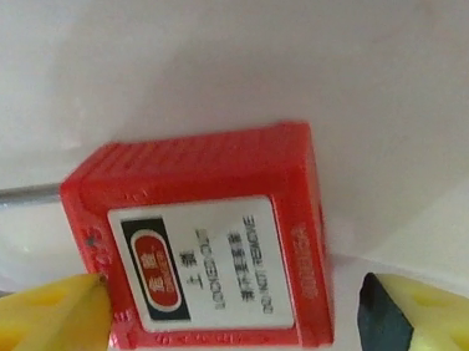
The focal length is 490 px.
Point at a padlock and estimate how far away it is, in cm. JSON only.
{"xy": [200, 227], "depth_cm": 8.4}
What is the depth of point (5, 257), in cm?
12.3
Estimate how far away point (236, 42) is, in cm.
9.2
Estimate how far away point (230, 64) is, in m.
0.094
